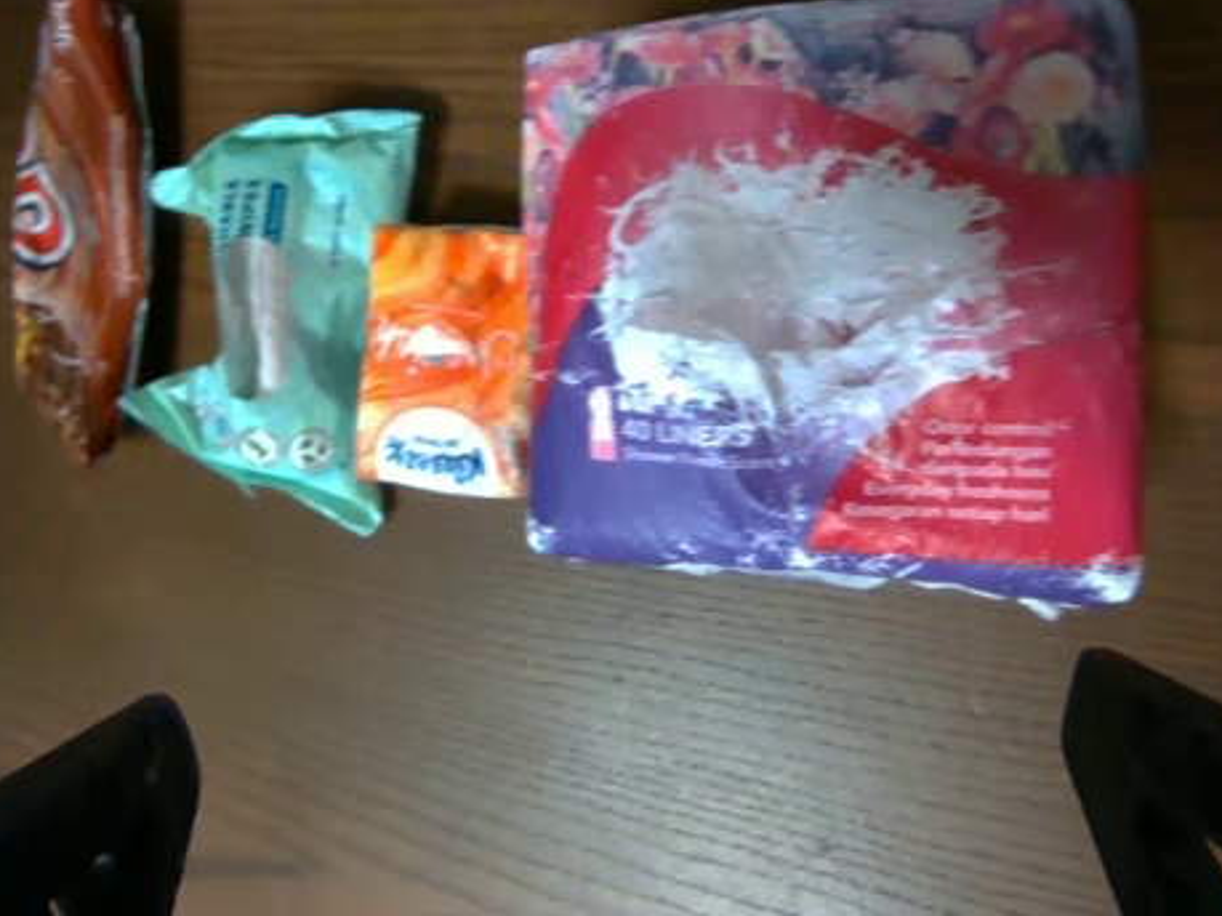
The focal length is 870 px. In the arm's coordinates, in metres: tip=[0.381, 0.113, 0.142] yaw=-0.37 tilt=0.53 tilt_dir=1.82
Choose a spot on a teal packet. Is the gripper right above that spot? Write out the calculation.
Teal packet: at (296, 182)
Where the gripper would land: (755, 587)
Offset right in the picture ≈ -0.132 m
Offset up in the picture ≈ 0.104 m
Picture right, in the arm's axes = (cos(yaw), sin(yaw)) = (cos(-0.37), sin(-0.37)) = (0.932, -0.362)
Picture up, in the arm's axes = (-sin(yaw), cos(yaw)) = (0.362, 0.932)
Move = offset right * picture right + offset up * picture up = -0.132 * (0.932, -0.362) + 0.104 * (0.362, 0.932) = (-0.085, 0.145) m
Goal = tip + move = (0.381, 0.113) + (-0.085, 0.145) = (0.296, 0.258) m
Length of the move = sqrt((-0.085)^2 + 0.145^2) = 0.168 m
Lined up (within 0.02 m)? 0.168 >= 0.02, so no
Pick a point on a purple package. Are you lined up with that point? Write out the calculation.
Purple package: at (834, 185)
Where the gripper would land: (755, 587)
Offset right in the picture ≈ 0.018 m
Offset up in the picture ≈ 0.084 m
Picture right, in the arm's axes = (cos(yaw), sin(yaw)) = (cos(-0.37), sin(-0.37)) = (0.932, -0.362)
Picture up, in the arm's axes = (-sin(yaw), cos(yaw)) = (0.362, 0.932)
Move = offset right * picture right + offset up * picture up = 0.018 * (0.932, -0.362) + 0.084 * (0.362, 0.932) = (0.047, 0.072) m
Goal = tip + move = (0.381, 0.113) + (0.047, 0.072) = (0.428, 0.185) m
Length of the move = sqrt(0.047^2 + 0.072^2) = 0.086 m
Lined up (within 0.02 m)? 0.086 >= 0.02, so no
